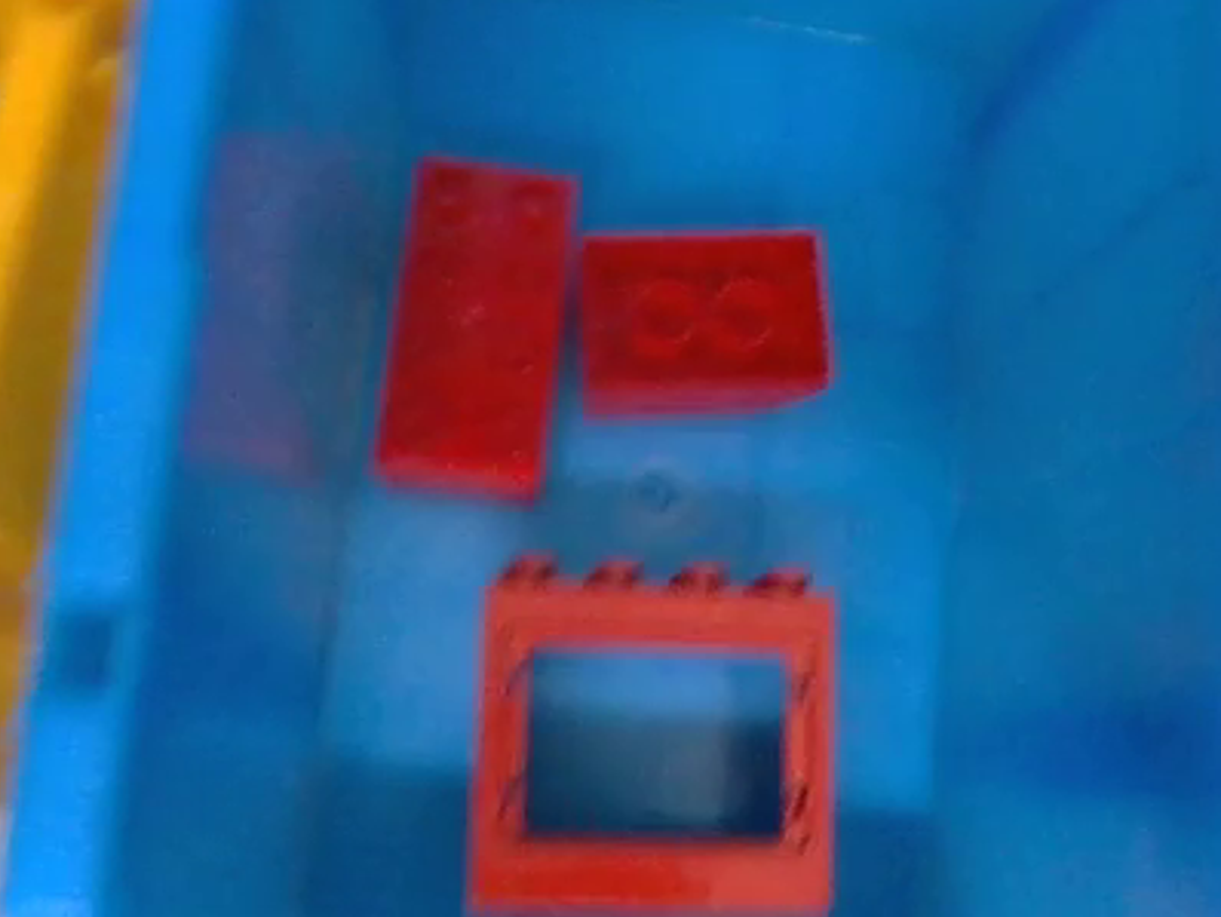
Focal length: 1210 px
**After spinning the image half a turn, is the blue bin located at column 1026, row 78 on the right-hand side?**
no

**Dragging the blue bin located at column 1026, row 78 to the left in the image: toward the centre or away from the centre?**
toward the centre

